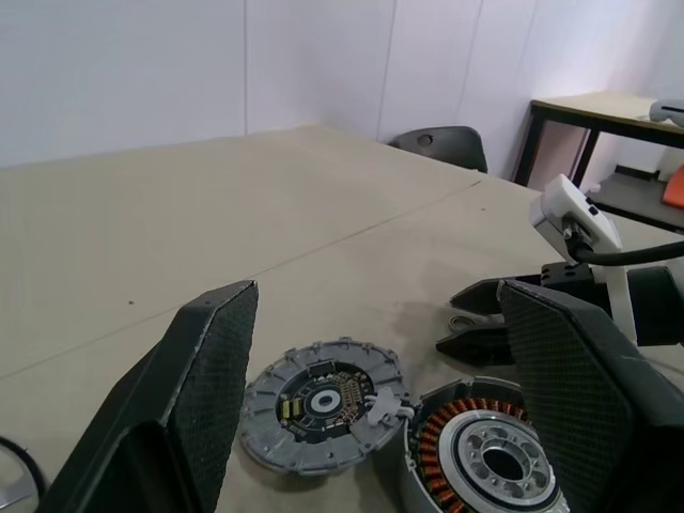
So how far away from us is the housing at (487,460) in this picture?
About 6 inches

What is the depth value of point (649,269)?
About 9 inches

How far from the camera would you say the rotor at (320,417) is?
About 7 inches

